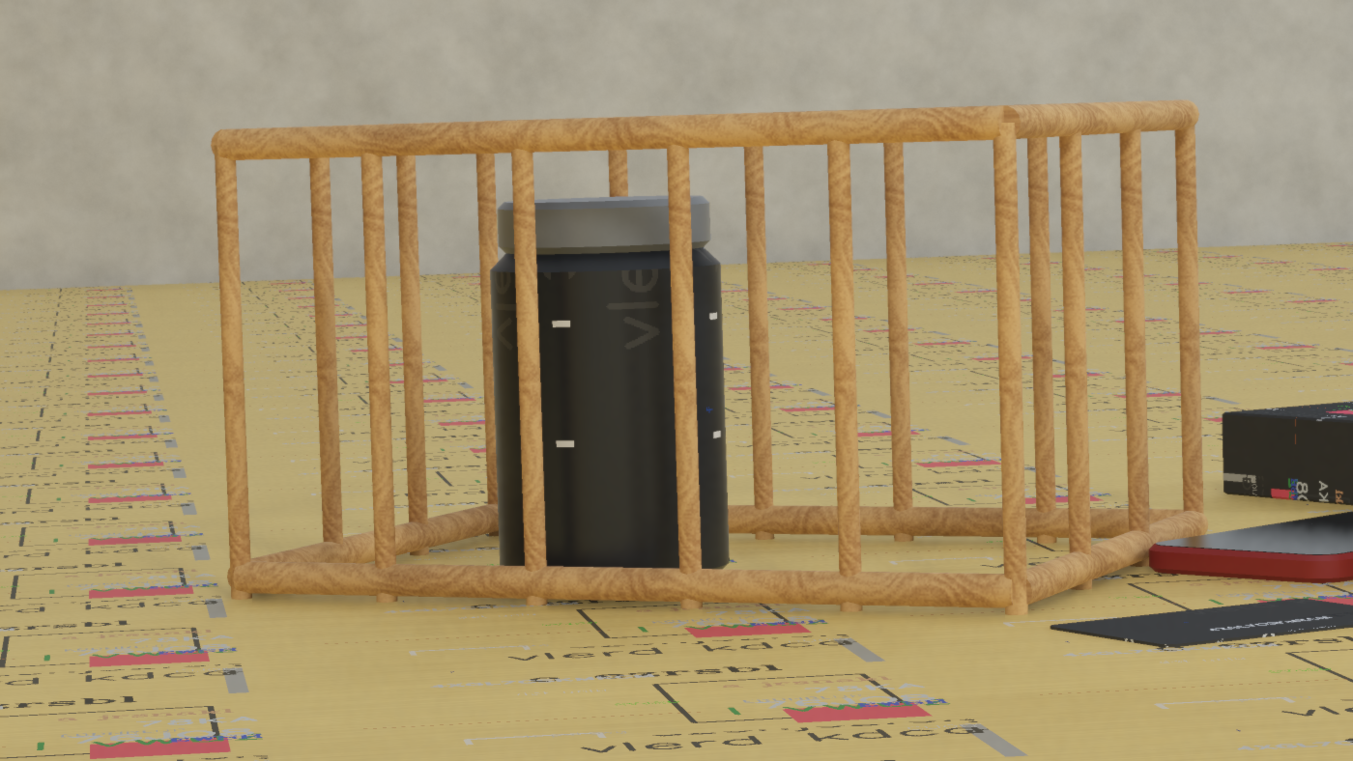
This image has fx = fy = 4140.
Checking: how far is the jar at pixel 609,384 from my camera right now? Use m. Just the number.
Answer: 1.2
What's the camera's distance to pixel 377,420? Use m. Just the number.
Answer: 1.2
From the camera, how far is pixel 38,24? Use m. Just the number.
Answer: 3.7
